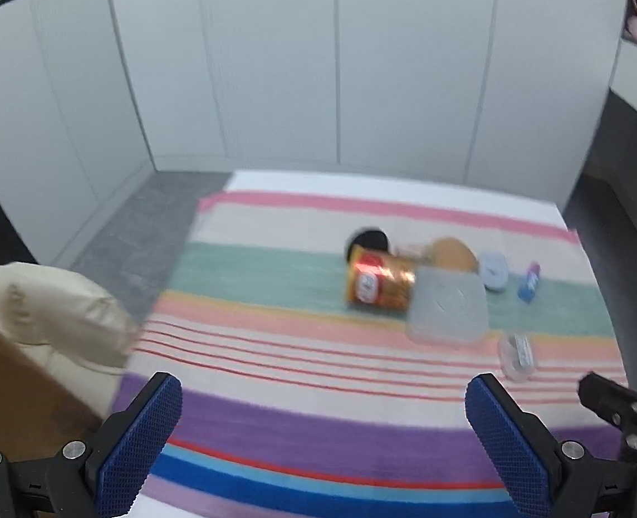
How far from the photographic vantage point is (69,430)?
22.1 cm

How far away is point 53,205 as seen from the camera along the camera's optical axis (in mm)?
944

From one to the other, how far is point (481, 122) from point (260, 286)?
0.978 m

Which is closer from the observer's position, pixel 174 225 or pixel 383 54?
pixel 383 54

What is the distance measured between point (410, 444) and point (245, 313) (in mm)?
207

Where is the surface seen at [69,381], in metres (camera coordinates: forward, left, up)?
(0.331, 0.320, -0.151)

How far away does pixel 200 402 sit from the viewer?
10.92 inches

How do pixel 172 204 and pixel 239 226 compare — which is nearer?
pixel 239 226

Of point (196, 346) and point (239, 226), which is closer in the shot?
point (196, 346)

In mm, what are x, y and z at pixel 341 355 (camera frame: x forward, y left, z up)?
(310, -21, -90)

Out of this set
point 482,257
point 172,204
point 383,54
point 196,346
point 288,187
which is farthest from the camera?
point 172,204

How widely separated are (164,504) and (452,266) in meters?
0.373

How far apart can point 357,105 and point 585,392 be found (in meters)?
1.107

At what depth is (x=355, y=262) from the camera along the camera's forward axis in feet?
1.043

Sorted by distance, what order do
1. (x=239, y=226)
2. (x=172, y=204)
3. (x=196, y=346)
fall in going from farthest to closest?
(x=172, y=204)
(x=239, y=226)
(x=196, y=346)

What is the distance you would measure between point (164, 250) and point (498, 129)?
1205 millimetres

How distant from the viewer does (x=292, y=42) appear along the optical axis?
0.947m

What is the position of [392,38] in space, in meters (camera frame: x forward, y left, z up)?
(0.864, -0.221, 0.674)

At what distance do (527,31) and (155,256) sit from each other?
1.404m

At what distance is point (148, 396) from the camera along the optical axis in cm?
8.6

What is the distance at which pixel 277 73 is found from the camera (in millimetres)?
1041

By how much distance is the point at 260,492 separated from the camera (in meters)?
0.222

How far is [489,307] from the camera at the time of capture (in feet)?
1.115
